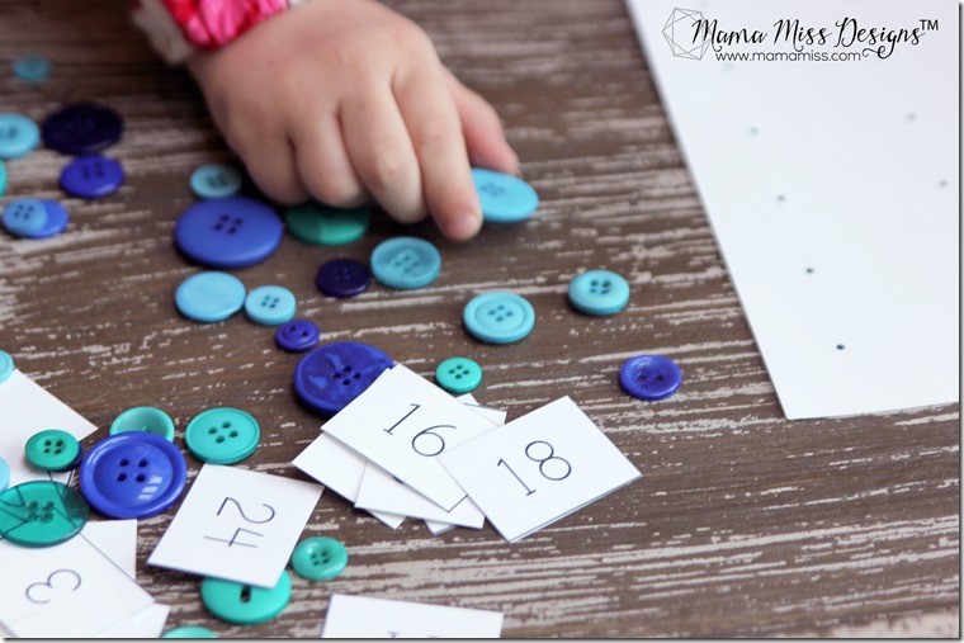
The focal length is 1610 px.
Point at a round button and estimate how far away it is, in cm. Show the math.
Location: (133, 474)
Edges: (80, 480), (187, 471)
Apparent span = sqrt((187 - 80)^2 + (480 - 471)^2) = 107 px
True span: about 2.8 cm
Distance from the camera = focal length * true span / apparent span = 1610 * 2.8 / 107 = 42.1 cm
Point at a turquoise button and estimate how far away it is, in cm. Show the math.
Location: (245, 600)
Edges: (201, 599), (289, 599)
Apparent span = 289 - 201 = 88 px
True span: about 2.2 cm
Distance from the camera = focal length * true span / apparent span = 1610 * 2.2 / 88 = 40.3 cm
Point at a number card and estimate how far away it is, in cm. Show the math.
Location: (539, 468)
Edges: (461, 483), (620, 453)
Apparent span = sqrt((620 - 461)^2 + (483 - 453)^2) = 162 px
True span: about 4.3 cm
Distance from the camera = focal length * true span / apparent span = 1610 * 4.3 / 162 = 42.7 cm
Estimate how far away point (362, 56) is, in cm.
49.0
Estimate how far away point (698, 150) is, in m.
0.53
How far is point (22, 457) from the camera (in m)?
0.42
